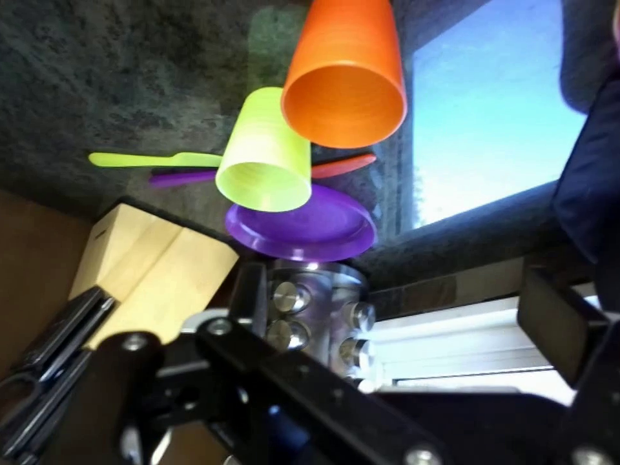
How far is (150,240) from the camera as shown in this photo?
2.004 ft

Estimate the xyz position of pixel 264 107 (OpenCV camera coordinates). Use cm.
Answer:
(-3.7, -10.0, 38.0)

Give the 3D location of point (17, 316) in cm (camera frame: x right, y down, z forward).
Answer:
(-36.6, 10.6, 58.7)

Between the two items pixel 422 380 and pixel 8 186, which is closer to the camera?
pixel 8 186

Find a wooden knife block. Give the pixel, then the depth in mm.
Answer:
(154, 265), 605 mm

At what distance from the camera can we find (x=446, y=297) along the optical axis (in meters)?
0.694

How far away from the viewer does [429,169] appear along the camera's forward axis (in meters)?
0.483

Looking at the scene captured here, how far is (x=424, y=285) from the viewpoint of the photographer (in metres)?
0.734

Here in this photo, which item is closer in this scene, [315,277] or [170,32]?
[170,32]

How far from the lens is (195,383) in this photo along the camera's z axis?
0.371 feet

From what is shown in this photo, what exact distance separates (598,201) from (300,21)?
13.12 inches

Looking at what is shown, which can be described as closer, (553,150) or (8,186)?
(553,150)

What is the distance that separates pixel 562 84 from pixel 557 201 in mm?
155

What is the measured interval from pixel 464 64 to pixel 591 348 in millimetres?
286

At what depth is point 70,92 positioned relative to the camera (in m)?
0.424

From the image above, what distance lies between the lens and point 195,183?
0.550m

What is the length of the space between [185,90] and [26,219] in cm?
36.1

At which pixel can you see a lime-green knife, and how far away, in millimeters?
(154,159), 506 millimeters

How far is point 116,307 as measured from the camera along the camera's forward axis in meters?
0.566
